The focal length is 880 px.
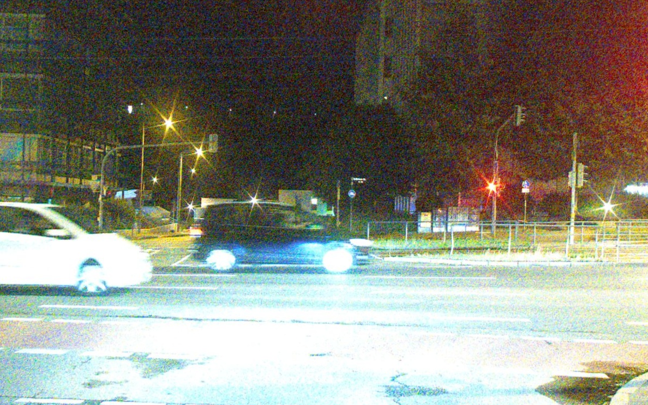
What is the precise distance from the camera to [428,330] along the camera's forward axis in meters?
11.8

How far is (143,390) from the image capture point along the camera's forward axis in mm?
7543

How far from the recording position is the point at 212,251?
69.1ft

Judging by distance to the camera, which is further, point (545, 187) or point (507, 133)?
point (545, 187)

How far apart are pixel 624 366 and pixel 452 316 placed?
13.2ft

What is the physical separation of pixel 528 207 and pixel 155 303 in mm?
47115

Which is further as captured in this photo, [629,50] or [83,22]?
[83,22]

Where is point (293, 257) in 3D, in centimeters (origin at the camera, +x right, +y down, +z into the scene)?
(-73, 125, 2095)

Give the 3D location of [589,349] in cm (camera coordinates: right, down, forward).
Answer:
(321, 169, 1060)

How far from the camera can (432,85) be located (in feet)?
179

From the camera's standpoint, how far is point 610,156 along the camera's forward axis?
51996 mm

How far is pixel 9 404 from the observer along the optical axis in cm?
685

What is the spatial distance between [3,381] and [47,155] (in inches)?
2199

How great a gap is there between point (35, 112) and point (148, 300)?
47.8m

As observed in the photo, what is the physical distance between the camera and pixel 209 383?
7908mm

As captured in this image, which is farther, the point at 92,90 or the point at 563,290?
the point at 92,90

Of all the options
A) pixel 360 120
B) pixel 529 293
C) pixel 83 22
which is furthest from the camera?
pixel 83 22

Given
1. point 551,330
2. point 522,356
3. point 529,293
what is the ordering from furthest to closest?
1. point 529,293
2. point 551,330
3. point 522,356

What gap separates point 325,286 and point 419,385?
9.83m

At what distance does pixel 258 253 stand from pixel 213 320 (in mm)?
8524

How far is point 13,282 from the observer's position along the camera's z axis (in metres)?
15.4

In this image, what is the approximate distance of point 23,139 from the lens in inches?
2324

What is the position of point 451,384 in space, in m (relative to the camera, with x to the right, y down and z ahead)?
(1.18, 1.61, 8.14)
